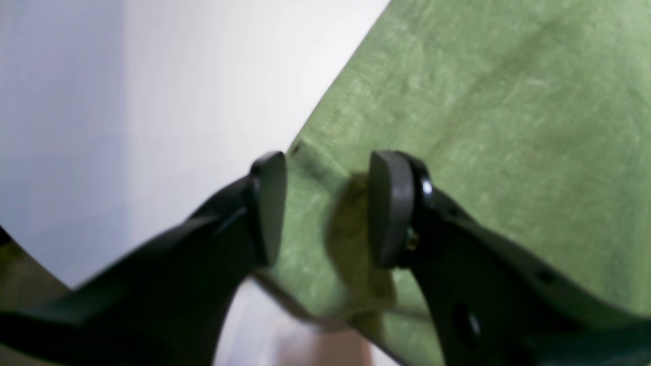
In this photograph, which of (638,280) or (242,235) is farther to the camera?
(638,280)

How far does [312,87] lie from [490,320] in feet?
0.392

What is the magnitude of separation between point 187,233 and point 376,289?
0.289 ft

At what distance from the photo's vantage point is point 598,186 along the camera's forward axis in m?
0.138

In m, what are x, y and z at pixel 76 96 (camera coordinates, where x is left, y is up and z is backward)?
(0.126, 0.044, -0.134)

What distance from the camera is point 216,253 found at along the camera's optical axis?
2.82 inches

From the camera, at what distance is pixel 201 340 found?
7.0cm

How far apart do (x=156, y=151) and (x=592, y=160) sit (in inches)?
8.57

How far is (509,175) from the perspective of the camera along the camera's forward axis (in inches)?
5.40

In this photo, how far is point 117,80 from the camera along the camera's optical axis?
13.5 cm

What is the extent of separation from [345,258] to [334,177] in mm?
38

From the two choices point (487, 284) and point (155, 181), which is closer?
point (487, 284)

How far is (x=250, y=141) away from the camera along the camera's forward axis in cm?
13.6

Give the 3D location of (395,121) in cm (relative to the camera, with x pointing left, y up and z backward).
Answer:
(-3.2, 3.2, -13.7)

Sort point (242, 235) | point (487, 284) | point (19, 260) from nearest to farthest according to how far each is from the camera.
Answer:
point (487, 284) → point (242, 235) → point (19, 260)

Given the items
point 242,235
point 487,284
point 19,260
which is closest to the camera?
point 487,284

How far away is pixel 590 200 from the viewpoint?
138mm

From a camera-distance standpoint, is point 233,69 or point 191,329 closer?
point 191,329

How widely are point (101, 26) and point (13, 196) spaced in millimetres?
94

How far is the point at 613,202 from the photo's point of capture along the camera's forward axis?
0.138 m

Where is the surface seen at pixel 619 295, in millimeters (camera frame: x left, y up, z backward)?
(-145, -55, -136)

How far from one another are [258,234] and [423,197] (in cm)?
5.3

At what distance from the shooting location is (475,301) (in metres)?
0.067
